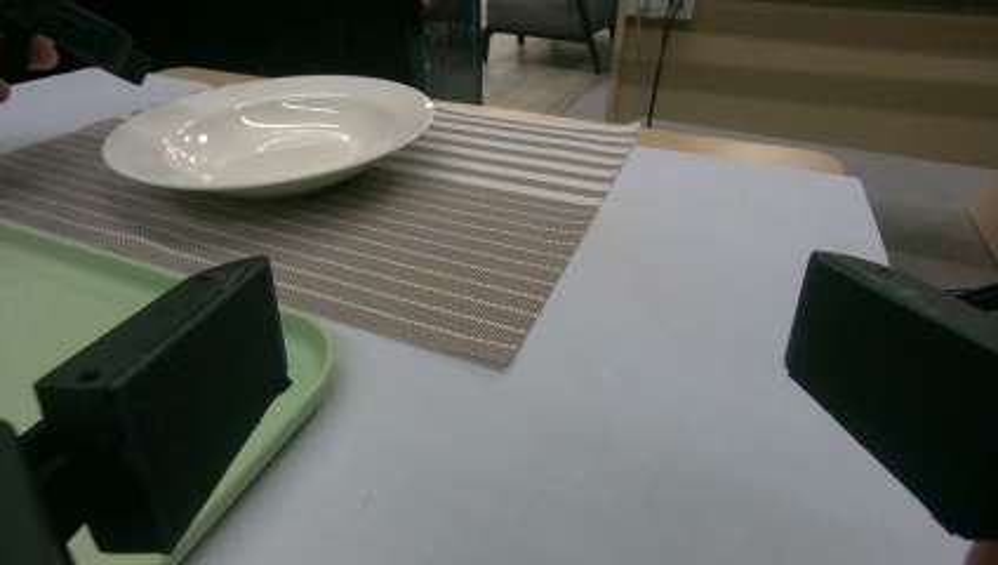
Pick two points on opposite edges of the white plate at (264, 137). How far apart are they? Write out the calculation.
Real span ≈ 19.8 cm
Edges: (104, 159), (431, 118)
Apparent span = √((431 − 104)² + (159 − 118)²) = 330 px
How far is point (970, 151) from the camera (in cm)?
124.2
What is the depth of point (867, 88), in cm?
125.5
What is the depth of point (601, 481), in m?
0.17
